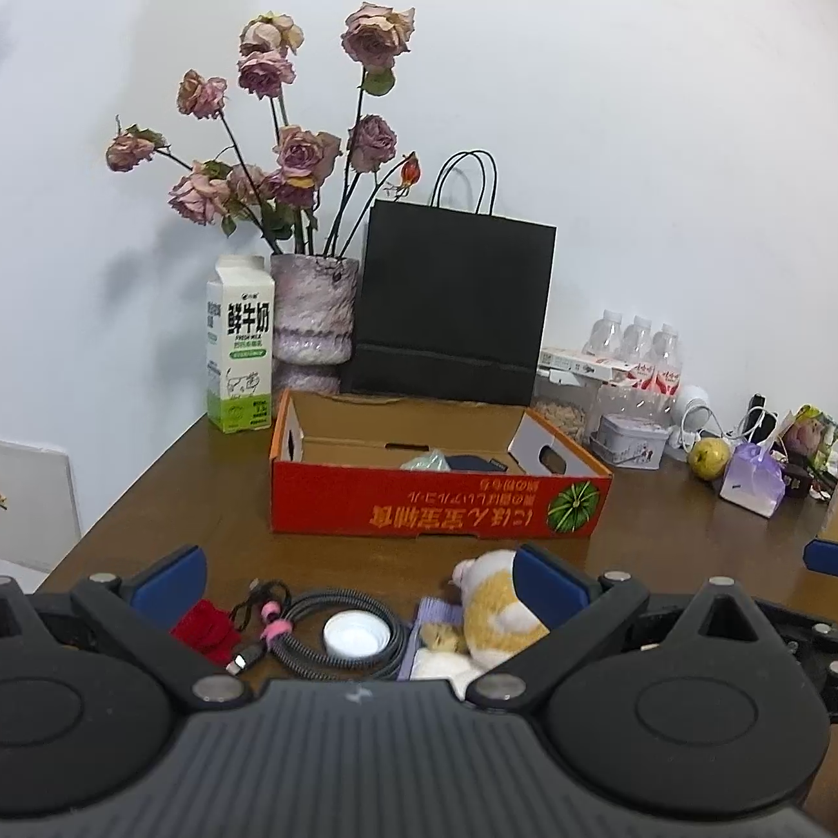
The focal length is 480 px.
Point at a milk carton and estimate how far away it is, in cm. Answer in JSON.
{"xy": [239, 295], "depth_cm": 57.8}
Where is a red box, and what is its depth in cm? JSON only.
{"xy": [339, 452], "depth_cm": 60.4}
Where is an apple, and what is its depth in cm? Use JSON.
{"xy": [708, 457], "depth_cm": 60.3}
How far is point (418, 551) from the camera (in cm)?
41.1
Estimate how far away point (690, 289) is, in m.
0.686
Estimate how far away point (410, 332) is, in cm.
63.6
